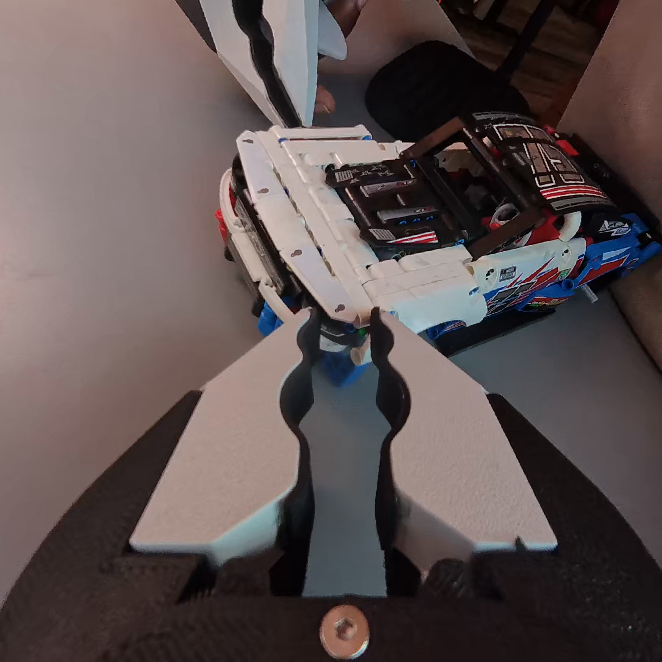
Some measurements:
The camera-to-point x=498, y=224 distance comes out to 19 cm.
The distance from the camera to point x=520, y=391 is 22 cm.
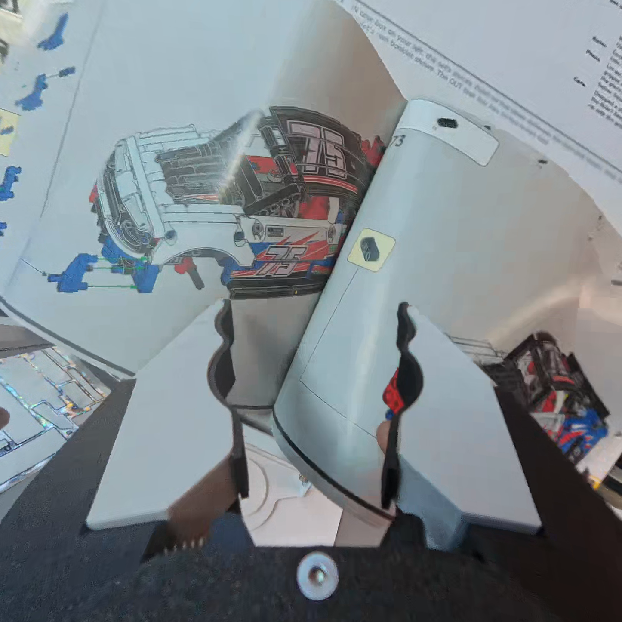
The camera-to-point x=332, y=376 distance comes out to 18 cm.
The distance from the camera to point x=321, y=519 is 34 cm.
